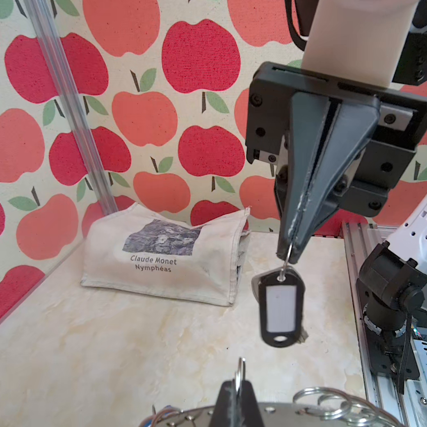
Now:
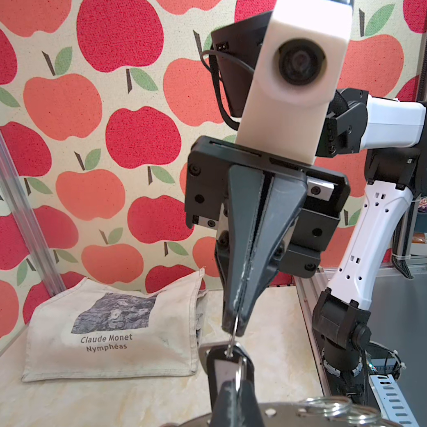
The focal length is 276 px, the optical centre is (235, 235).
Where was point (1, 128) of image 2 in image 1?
[62, 40]
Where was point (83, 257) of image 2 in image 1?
[134, 183]
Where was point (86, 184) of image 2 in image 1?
[140, 107]
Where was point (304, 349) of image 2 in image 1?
[345, 302]
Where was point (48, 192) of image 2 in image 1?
[105, 112]
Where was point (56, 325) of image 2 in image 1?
[110, 241]
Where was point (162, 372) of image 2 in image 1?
[201, 298]
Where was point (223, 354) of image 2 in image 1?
moved
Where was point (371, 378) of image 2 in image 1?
[414, 342]
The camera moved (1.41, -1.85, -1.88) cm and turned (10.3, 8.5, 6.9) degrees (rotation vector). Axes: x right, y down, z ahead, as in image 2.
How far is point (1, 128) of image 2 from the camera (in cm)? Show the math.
Same point in image 1: (62, 40)
Lens distortion: small, but non-square pixels can throw off triangulation
Depth by eye ≈ 68.5 cm
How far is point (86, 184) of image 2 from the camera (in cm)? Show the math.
Same point in image 1: (140, 107)
Lens distortion: small, but non-square pixels can throw off triangulation
Depth by eye ≈ 73.4 cm
